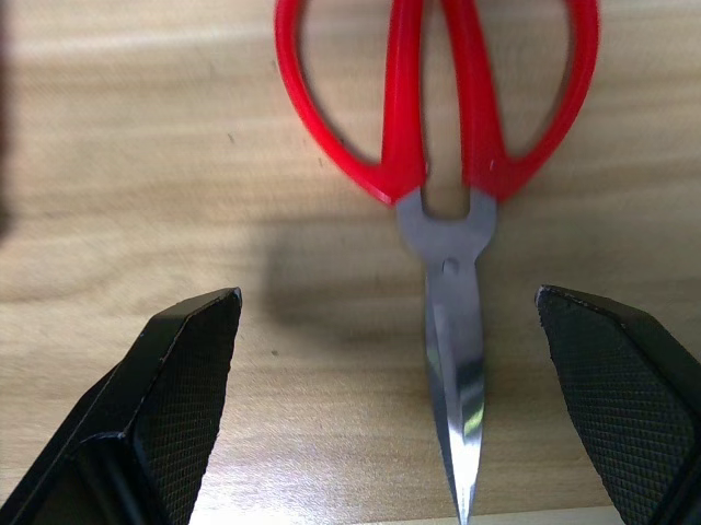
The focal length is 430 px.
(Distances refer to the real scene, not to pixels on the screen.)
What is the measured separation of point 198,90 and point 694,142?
0.497 ft

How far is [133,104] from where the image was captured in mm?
130

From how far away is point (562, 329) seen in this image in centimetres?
9.2

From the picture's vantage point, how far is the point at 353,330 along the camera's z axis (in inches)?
4.92

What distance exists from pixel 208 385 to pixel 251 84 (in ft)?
0.30

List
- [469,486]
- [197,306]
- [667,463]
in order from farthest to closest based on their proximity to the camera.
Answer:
[469,486]
[197,306]
[667,463]

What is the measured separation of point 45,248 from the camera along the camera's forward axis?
0.424ft

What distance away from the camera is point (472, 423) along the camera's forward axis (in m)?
0.12

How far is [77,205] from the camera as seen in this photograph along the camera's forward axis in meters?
0.13

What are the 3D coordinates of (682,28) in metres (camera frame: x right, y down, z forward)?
(0.101, -0.071, 0.129)

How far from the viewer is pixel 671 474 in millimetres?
62

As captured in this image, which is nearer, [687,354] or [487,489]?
[687,354]

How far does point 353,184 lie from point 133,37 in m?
0.08

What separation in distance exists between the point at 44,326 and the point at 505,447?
139 mm

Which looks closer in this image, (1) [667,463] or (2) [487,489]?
(1) [667,463]

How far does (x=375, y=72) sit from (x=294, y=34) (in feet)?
0.09

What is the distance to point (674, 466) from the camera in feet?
0.20

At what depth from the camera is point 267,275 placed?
0.13 m

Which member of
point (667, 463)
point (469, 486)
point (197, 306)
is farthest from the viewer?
point (469, 486)

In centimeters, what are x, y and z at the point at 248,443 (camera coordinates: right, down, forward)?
(-2.9, 5.1, 12.2)

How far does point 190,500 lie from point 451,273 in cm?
8.2

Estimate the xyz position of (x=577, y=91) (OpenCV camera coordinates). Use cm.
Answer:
(6.5, -4.9, 12.2)
